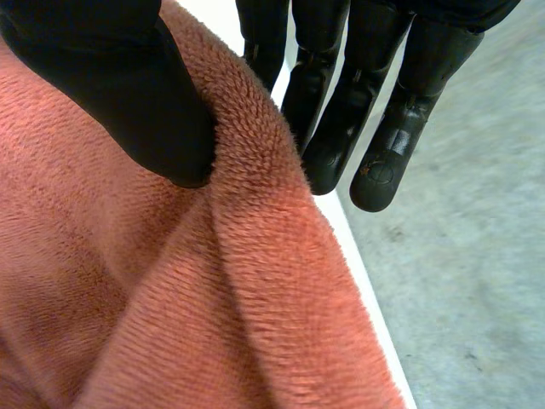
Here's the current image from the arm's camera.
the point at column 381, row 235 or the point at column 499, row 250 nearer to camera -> the point at column 499, row 250
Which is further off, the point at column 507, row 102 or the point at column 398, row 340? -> the point at column 398, row 340
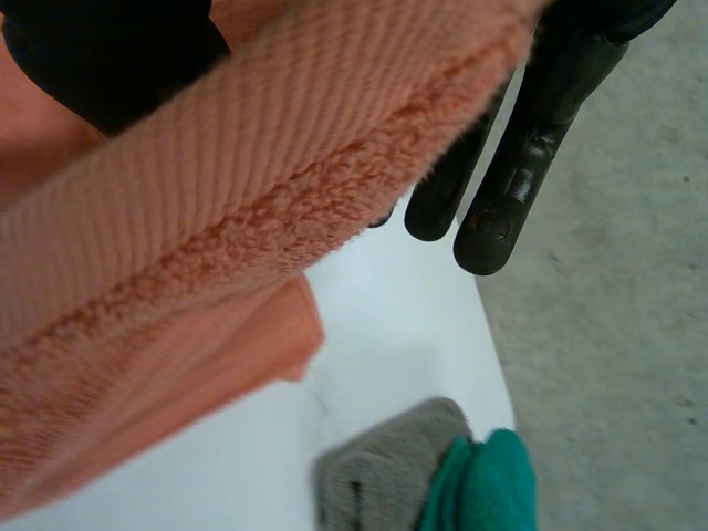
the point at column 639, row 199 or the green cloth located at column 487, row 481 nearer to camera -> the green cloth located at column 487, row 481
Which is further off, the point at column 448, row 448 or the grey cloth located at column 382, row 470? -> the point at column 448, row 448
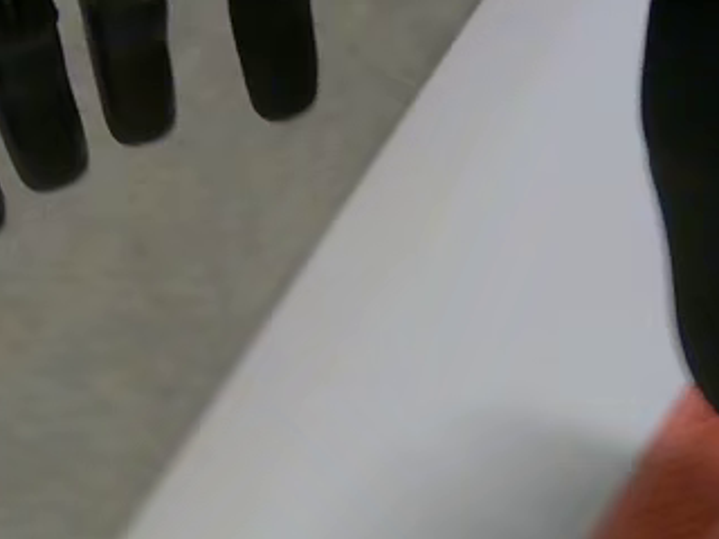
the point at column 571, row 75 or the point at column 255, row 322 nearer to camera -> the point at column 571, row 75
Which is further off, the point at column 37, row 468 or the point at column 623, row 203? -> the point at column 37, row 468
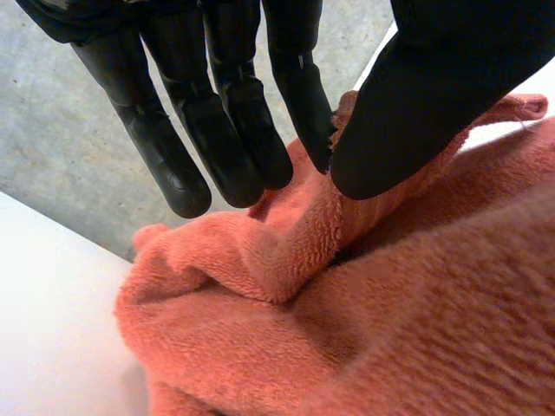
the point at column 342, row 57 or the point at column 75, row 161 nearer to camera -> the point at column 75, row 161
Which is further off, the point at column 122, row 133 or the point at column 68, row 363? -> the point at column 122, row 133
